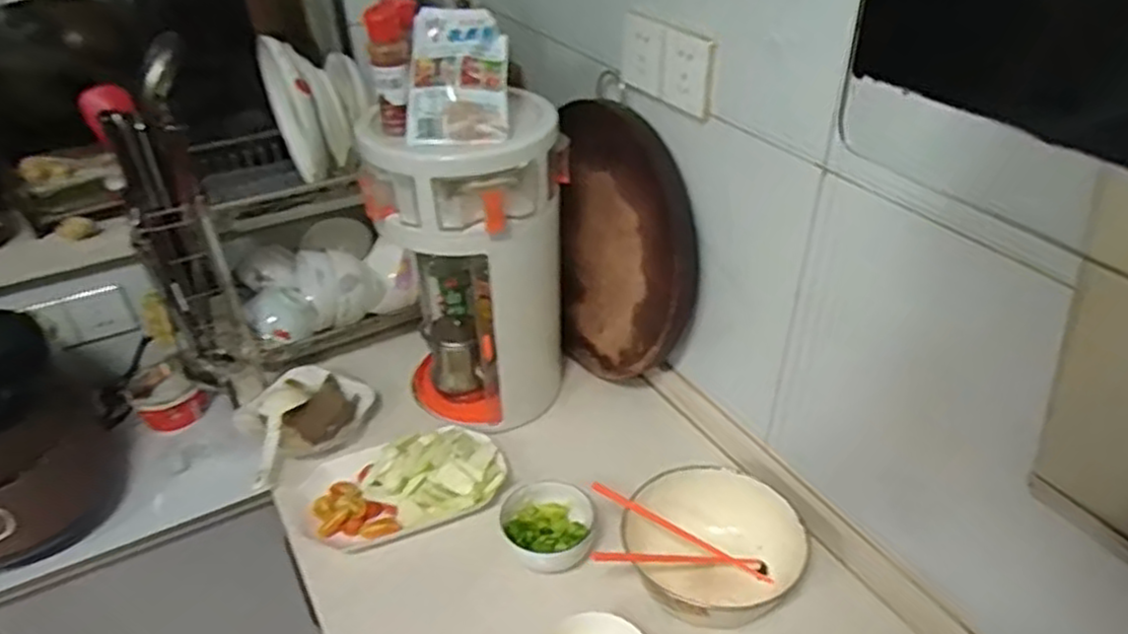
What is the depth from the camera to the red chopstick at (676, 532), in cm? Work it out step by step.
Opposite edges: (591, 487), (773, 579)
Physical size across the view: about 23.8 cm
Size in the image = sqrt((773 - 591)^2 + (579 - 487)^2) = 204 px
Focal length: about 750 px
Depth = focal length * physical size / size in the image = 750 * 23.8 / 204 = 87.5 cm
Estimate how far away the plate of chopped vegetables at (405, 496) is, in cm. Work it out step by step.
Opposite edges: (303, 518), (507, 458)
Physical size across the view: about 27.1 cm
Size in the image = sqrt((507 - 303)^2 + (518 - 458)^2) = 213 px
Depth = focal length * physical size / size in the image = 750 * 27.1 / 213 = 95.4 cm
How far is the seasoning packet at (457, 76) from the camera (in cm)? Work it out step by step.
Opposite edges: (457, 9), (457, 144)
Physical size across the view: about 15.2 cm
Size in the image = 144 - 9 = 135 px
Depth = focal length * physical size / size in the image = 750 * 15.2 / 135 = 84.4 cm
